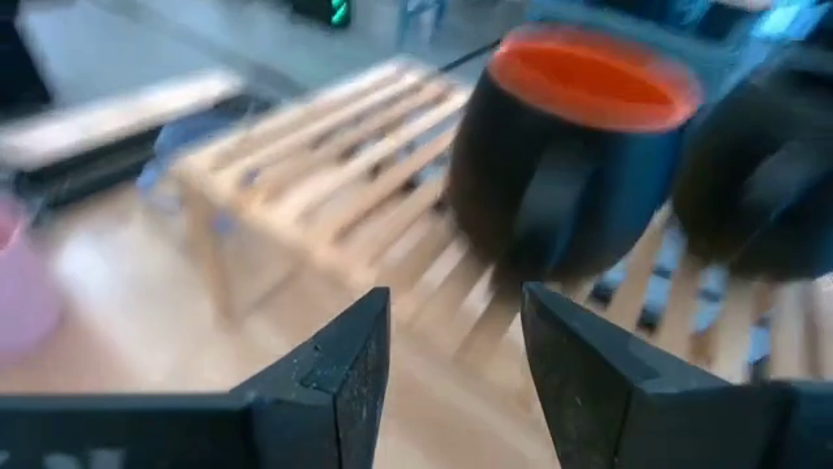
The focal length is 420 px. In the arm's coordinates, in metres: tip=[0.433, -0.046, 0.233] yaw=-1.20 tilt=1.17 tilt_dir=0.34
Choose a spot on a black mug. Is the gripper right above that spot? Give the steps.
Black mug: at (768, 171)
Going straight down, the gripper lands at: (426, 434)
Gap right in the image: about 0.149 m
Gap up in the image: about 0.091 m
Image right, in the arm's axes = (cos(yaw), sin(yaw)) = (cos(-1.20), sin(-1.20)) = (0.362, -0.932)
Image up, in the arm's axes = (-sin(yaw), cos(yaw)) = (0.932, 0.362)
Move = gap right * image right + gap up * image up = 0.149 * (0.362, -0.932) + 0.091 * (0.932, 0.362) = (0.139, -0.106) m
Target = tip + move = (0.433, -0.046) + (0.139, -0.106) = (0.572, -0.152) m
Length of the move = sqrt(0.139^2 + (-0.106)^2) = 0.175 m
Lined up (within 0.02 m)? 0.175 >= 0.02, so no
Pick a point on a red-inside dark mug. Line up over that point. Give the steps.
Red-inside dark mug: at (573, 145)
Going straight down, the gripper lands at: (426, 434)
Gap right in the image: about 0.050 m
Gap up in the image: about 0.076 m
Image right, in the arm's axes = (cos(yaw), sin(yaw)) = (cos(-1.20), sin(-1.20)) = (0.362, -0.932)
Image up, in the arm's axes = (-sin(yaw), cos(yaw)) = (0.932, 0.362)
Move = gap right * image right + gap up * image up = 0.050 * (0.362, -0.932) + 0.076 * (0.932, 0.362) = (0.089, -0.019) m
Target = tip + move = (0.433, -0.046) + (0.089, -0.019) = (0.522, -0.065) m
Length of the move = sqrt(0.089^2 + (-0.019)^2) = 0.091 m
Already lined up (within 0.02 m)? 0.091 >= 0.02, so no
